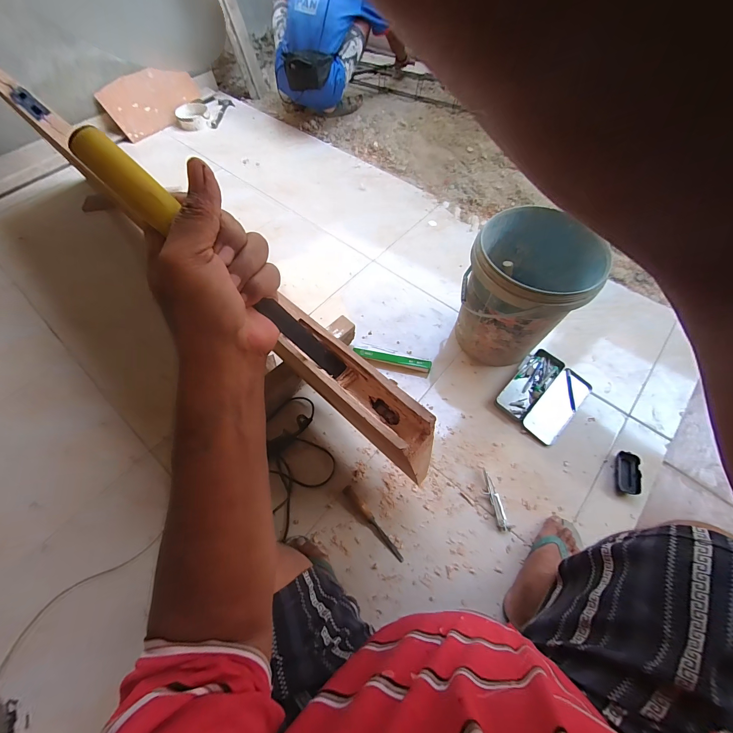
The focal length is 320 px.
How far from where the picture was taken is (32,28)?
1346 millimetres

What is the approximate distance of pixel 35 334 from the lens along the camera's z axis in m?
1.234

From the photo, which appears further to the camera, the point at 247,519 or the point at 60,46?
the point at 60,46

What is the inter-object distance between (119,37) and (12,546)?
221.5 centimetres

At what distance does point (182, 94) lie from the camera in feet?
5.810

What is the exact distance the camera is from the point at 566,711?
0.743ft

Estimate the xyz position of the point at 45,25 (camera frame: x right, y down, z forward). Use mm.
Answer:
(-1392, -1477, 1366)

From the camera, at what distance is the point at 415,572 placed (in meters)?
0.762

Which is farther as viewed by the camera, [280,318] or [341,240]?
[341,240]

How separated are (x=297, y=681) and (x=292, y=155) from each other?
1947mm

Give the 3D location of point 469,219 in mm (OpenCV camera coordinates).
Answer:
(447, -633, 1362)

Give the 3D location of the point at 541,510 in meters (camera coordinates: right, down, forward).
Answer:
(0.453, 0.372, 0.818)

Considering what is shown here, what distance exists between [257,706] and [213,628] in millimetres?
70

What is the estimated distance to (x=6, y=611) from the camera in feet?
2.413

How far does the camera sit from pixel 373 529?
80.1 centimetres

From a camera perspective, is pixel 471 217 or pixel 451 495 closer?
pixel 451 495

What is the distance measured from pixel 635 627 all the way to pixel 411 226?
135.2 cm

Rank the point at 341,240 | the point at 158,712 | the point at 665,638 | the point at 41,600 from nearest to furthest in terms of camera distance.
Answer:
the point at 158,712 < the point at 665,638 < the point at 41,600 < the point at 341,240

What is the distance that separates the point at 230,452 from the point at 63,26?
231.6 centimetres

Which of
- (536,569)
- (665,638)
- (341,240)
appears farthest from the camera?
(341,240)

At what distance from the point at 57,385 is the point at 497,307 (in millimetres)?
1638

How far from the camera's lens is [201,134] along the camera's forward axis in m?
1.717

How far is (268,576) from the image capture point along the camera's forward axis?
28.3cm
